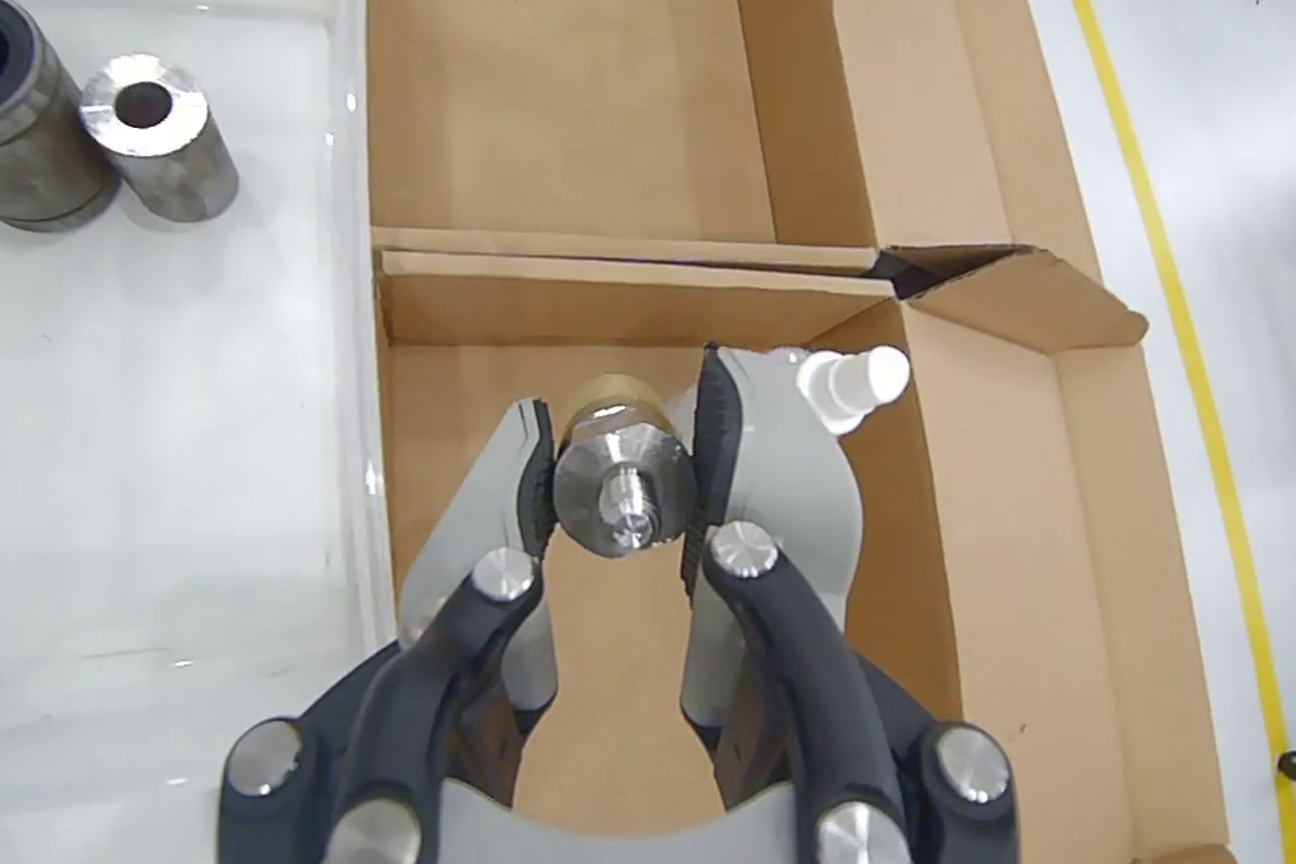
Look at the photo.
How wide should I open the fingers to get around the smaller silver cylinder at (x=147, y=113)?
0.038 m.
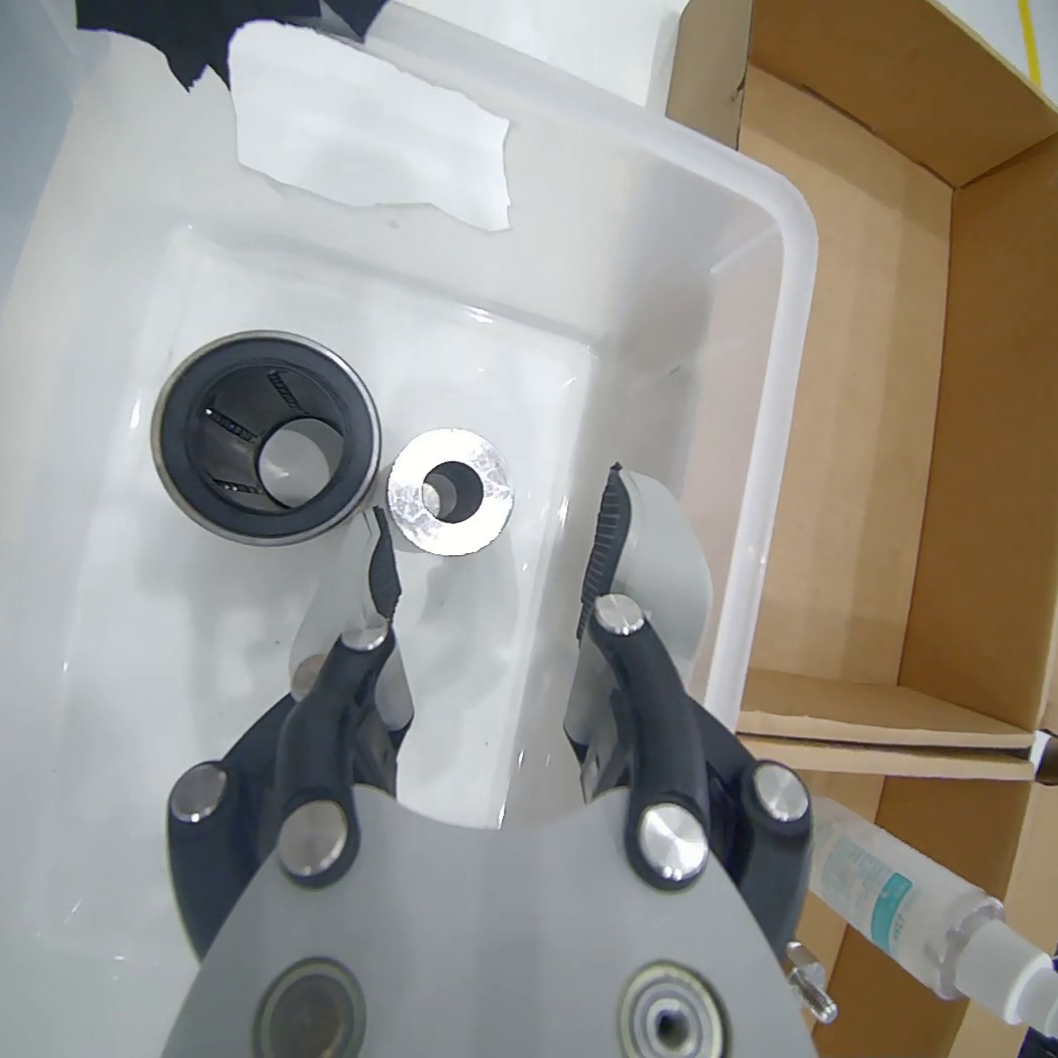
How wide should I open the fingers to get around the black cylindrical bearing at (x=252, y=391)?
0.051 m.
